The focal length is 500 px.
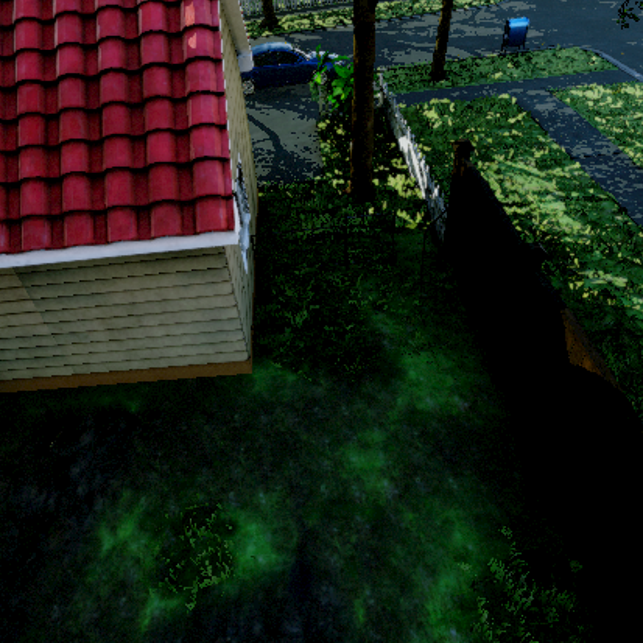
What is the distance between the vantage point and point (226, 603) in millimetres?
6093

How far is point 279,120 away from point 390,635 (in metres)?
14.7

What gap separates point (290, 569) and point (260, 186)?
946 cm

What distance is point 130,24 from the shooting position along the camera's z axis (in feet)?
19.2

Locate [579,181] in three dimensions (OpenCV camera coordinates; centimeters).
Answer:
(602, -337, 1233)

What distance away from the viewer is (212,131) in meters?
5.77

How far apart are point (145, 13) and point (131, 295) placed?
12.3ft

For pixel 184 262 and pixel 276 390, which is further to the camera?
pixel 276 390

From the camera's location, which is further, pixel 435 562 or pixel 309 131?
pixel 309 131

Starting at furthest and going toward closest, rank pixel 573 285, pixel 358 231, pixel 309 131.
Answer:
1. pixel 309 131
2. pixel 358 231
3. pixel 573 285

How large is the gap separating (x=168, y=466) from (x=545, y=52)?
19.9 meters

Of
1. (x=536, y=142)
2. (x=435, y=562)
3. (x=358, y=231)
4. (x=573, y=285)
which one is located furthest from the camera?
(x=536, y=142)

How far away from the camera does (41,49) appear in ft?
19.0

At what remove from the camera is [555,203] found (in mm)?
11673

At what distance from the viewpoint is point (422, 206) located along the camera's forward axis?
11637mm

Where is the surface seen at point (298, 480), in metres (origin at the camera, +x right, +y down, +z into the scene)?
(-0.37, 2.19, 7.14)

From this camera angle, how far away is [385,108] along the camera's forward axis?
49.9ft

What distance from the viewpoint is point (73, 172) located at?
18.7 ft

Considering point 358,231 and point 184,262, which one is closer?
point 184,262

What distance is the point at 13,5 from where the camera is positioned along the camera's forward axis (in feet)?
19.1

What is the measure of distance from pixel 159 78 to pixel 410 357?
223 inches

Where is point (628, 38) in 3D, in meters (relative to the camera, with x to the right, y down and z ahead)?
(11.32, -10.67, 19.31)

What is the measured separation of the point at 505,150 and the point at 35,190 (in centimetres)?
1189
